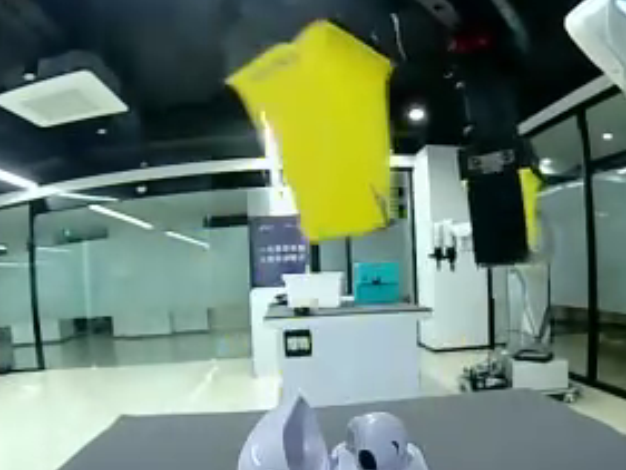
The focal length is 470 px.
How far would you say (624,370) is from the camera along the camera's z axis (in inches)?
101.38

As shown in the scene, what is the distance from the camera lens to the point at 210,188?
15.914 ft

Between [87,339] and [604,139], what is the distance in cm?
511.5

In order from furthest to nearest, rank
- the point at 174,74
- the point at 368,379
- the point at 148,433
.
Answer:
the point at 174,74 > the point at 368,379 > the point at 148,433

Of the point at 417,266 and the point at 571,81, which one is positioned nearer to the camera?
the point at 571,81

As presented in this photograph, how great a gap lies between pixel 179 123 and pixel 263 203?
124.6 cm

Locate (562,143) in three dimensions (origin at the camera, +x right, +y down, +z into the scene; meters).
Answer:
(1.947, -0.829, 3.379)

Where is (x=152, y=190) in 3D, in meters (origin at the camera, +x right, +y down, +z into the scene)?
(-1.719, -0.533, 4.845)

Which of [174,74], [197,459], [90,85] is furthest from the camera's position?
[174,74]

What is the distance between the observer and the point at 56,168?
176.06 inches

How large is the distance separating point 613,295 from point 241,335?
336.4cm

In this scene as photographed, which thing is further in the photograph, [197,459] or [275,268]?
[275,268]

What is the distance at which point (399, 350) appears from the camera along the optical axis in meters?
2.441

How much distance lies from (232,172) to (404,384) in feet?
10.378

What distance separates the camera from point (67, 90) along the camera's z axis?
282.8cm

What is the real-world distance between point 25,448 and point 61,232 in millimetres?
3084

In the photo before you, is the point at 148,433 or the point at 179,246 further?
the point at 179,246

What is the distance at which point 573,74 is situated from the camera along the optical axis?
3010mm

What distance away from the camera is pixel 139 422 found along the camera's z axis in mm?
702

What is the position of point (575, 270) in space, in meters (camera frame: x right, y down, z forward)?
(1.993, 0.204, 3.192)

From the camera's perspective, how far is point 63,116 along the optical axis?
10.377 ft

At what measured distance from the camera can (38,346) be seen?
453.6 centimetres

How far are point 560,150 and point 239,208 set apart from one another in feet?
10.131
